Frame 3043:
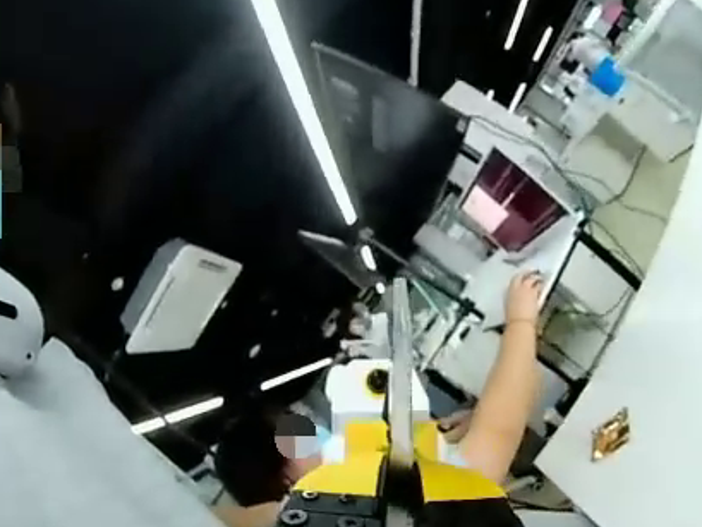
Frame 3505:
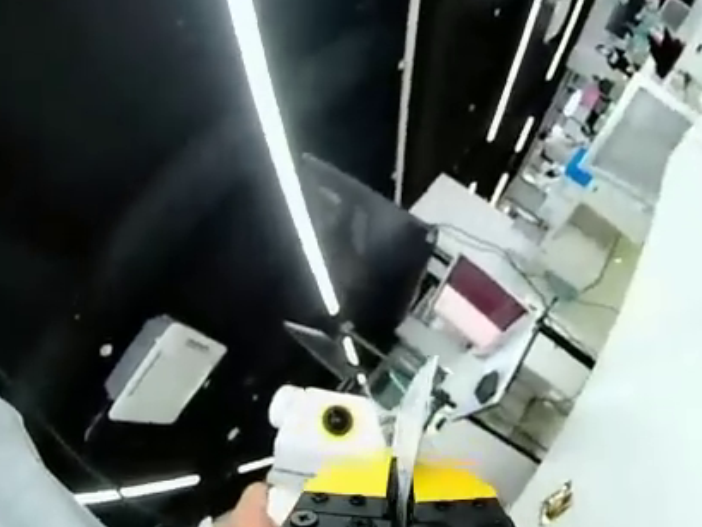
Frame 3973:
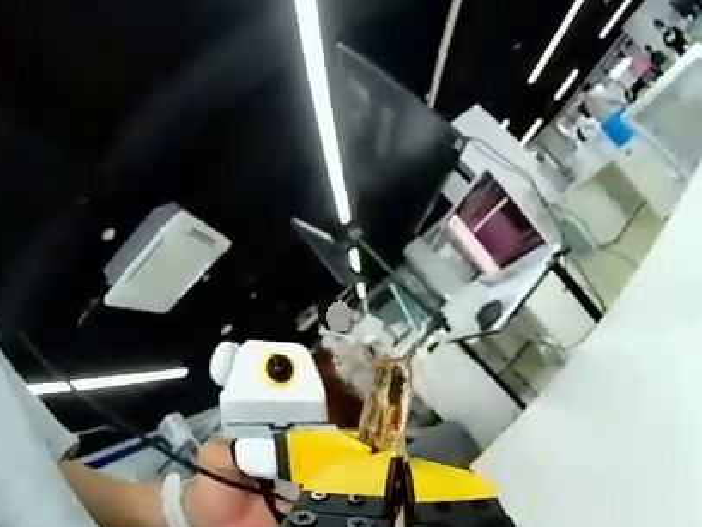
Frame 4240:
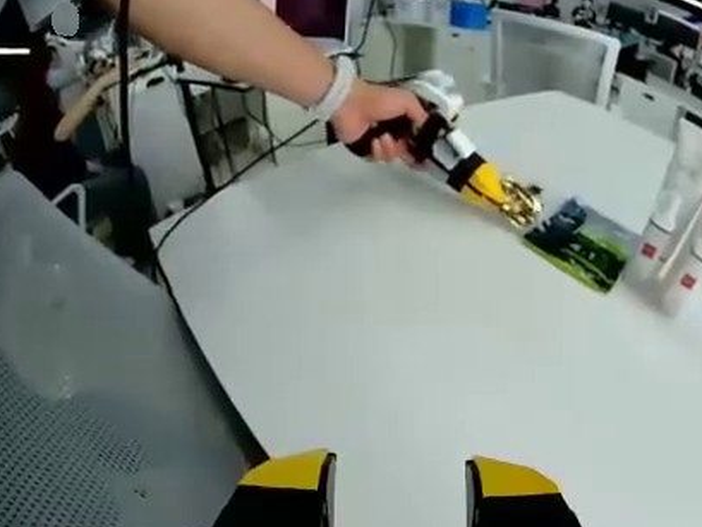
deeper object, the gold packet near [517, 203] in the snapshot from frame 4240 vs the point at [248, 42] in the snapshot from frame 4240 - The gold packet near [517, 203] in the snapshot from frame 4240.
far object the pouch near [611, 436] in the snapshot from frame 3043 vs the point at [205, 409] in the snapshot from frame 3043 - The point at [205, 409] in the snapshot from frame 3043.
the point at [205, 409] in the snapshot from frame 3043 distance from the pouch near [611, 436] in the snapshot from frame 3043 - 4.68 m.
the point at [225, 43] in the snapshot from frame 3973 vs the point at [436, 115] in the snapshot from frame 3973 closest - The point at [436, 115] in the snapshot from frame 3973.
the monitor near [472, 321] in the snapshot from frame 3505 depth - 0.98 m.
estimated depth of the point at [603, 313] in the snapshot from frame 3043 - 1.72 m.
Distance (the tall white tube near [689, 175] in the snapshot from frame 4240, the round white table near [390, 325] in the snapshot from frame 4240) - 0.33 m.
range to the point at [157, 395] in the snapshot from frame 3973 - 4.32 m.
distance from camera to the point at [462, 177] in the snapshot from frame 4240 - 0.38 m.
